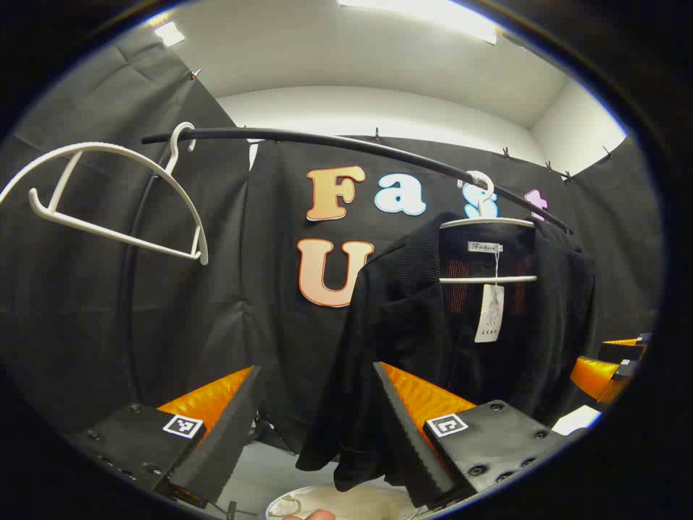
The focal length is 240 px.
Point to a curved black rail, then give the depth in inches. (362,148), 11.3 in
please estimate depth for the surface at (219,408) 2.8 in.
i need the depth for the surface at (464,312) 12.4 in.
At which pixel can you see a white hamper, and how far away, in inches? Not in this picture.
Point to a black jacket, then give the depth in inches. (434,332), 11.2 in
